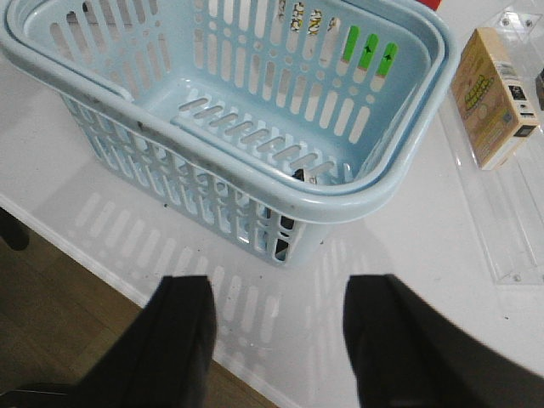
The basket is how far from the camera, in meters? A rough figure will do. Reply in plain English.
Close to 0.50 m.
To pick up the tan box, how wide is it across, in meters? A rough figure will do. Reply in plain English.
Close to 0.09 m.
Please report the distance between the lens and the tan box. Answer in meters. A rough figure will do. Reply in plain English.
That's 0.47 m.
